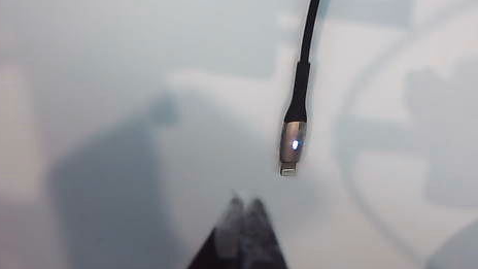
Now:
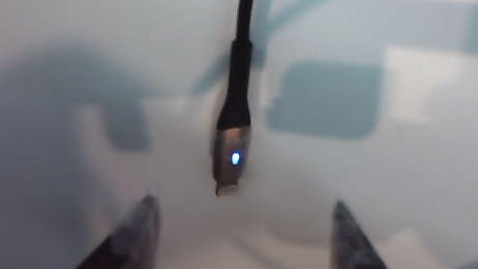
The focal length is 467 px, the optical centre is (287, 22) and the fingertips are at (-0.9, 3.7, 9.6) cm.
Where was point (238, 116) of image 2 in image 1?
[298, 114]
